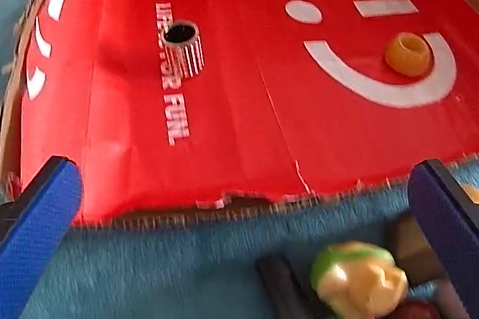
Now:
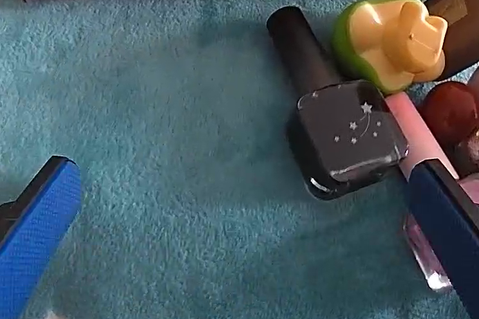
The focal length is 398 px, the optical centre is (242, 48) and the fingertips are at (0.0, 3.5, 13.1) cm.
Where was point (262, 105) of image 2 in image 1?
out of view
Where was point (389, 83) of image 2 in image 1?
out of view
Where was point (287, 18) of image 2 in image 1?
[271, 263]
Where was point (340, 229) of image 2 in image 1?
out of view
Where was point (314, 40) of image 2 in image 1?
[294, 281]
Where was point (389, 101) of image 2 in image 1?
out of view
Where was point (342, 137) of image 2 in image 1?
out of view
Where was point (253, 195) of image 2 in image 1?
out of view
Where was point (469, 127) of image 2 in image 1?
out of view
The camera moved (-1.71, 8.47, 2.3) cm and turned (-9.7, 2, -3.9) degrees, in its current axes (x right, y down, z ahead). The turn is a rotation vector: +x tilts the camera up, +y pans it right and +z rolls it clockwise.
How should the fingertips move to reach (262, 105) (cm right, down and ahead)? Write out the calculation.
Same point in image 1: out of view, so can't triangulate
Depth ≈ 14.8 cm
Right of the camera = (x - centre x) · depth / focal length = (262 - 242) · 14.8 / 398 = 0.7 cm
Down from the camera = (y - centre y) · depth / focal length = (105 - 48) · 14.8 / 398 = 2.1 cm
From the fingertips = (right, down, depth) - fingertips = (0.7, 2.1, 14.8) - (0.0, 3.5, 13.1) = (0.7, -1.4, 1.7) cm
Between the fingers? no
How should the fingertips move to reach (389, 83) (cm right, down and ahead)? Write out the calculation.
Same point in image 1: out of view, so can't triangulate
Depth ≈ 13.9 cm
Right of the camera ≈ 5.4 cm
Down from the camera ≈ 1.3 cm
From the fingertips = (right, down, depth) - fingertips = (5.4, 1.3, 13.9) - (0.0, 3.5, 13.1) = (5.4, -2.2, 0.8) cm
Between the fingers? no
